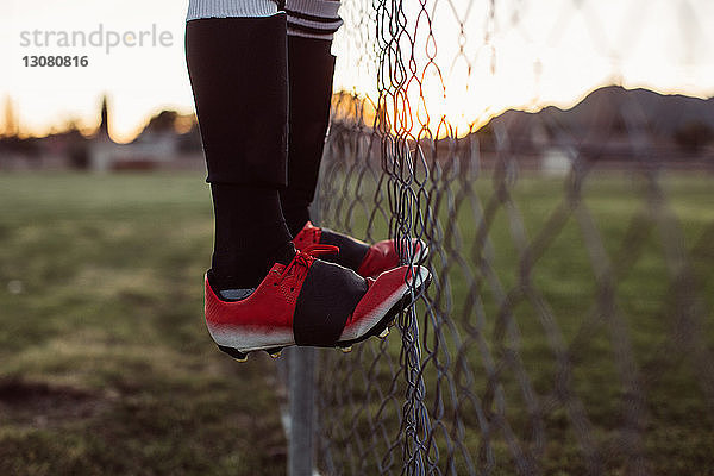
how wide would u say the red soccer cleat located at (309, 305) is
Roughly is fine.
0.1 m
Tell me how long the red soccer cleat located at (309, 305) is, end to end.
(A) 0.1 m
(B) 0.3 m
(C) 0.6 m
(D) 1.3 m
(B)
